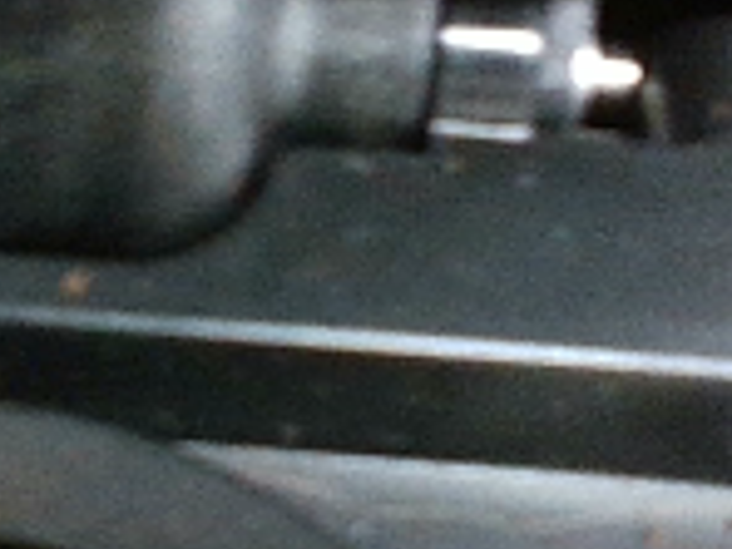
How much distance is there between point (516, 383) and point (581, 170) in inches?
0.42

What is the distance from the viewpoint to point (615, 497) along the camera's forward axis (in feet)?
0.24

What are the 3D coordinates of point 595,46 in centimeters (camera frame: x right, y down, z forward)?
(1.1, -1.1, 7.6)

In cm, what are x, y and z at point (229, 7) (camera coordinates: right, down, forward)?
(-0.6, -1.2, 6.5)

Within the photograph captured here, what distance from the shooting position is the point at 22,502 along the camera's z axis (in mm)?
61

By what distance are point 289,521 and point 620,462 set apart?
19 millimetres

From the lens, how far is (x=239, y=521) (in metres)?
0.06

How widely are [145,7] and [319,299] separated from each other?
0.048 feet

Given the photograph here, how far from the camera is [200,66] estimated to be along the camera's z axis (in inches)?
2.56

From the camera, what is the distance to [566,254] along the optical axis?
0.07m

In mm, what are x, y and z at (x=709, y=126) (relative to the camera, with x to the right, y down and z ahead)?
(16, -7, 74)

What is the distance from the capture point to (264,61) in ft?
0.22

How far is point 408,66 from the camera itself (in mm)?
70

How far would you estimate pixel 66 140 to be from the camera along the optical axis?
64 millimetres

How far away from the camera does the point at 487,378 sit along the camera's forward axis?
0.07 metres
